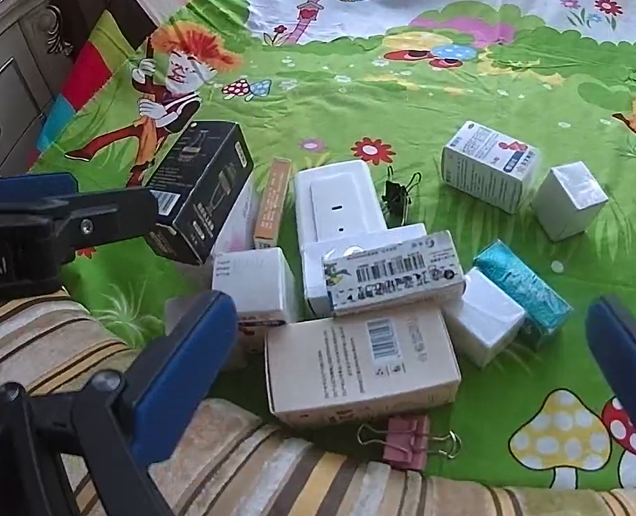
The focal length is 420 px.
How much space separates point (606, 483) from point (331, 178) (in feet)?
0.959

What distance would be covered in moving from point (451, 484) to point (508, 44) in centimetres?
49.3

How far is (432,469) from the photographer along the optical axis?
0.716 ft

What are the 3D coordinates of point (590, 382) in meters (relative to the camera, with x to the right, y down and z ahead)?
(0.166, 0.090, 0.220)

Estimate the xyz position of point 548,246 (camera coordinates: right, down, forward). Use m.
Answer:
(0.170, -0.004, 0.279)

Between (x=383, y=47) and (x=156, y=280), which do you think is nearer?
(x=156, y=280)

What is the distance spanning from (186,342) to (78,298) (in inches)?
11.08

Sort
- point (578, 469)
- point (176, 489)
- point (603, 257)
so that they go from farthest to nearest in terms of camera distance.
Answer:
point (603, 257) > point (578, 469) > point (176, 489)

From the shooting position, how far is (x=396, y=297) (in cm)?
21.7

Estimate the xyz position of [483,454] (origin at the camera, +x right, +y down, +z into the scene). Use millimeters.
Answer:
(89, 122, 216)

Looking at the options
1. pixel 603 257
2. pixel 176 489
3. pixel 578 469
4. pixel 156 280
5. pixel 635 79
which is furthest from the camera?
pixel 635 79

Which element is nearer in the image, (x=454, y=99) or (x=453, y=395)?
(x=453, y=395)

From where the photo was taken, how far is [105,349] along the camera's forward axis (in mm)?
243

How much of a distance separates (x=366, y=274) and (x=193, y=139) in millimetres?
133

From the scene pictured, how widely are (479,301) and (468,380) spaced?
0.181 ft

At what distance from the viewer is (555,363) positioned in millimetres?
233

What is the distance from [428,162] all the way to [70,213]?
0.974 ft

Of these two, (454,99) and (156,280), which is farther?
(454,99)

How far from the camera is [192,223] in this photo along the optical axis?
224 millimetres

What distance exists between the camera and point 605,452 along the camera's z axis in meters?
0.193

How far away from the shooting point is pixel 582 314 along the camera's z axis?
244 mm

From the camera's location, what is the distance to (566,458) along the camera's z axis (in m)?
0.199

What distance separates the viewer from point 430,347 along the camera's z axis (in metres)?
0.208
